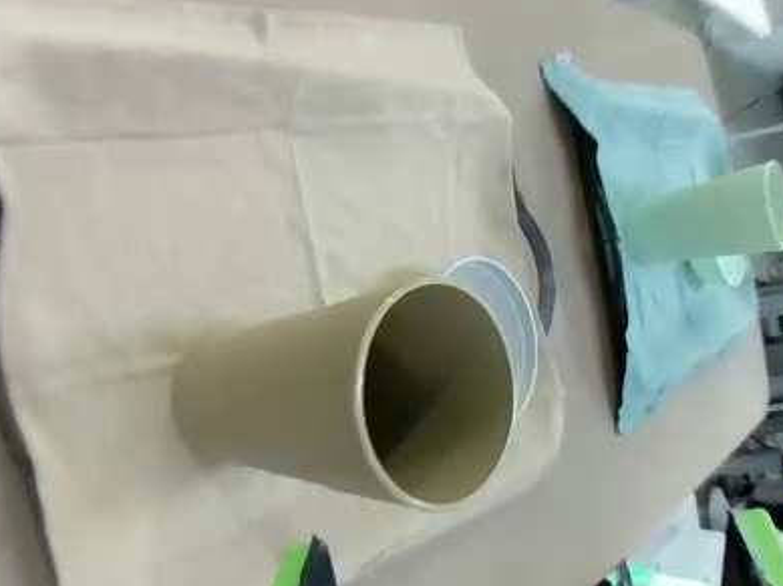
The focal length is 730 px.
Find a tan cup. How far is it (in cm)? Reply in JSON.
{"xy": [349, 393], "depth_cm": 23.4}
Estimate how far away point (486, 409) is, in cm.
30.1
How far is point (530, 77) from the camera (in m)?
0.66
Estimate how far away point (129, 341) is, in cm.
32.7
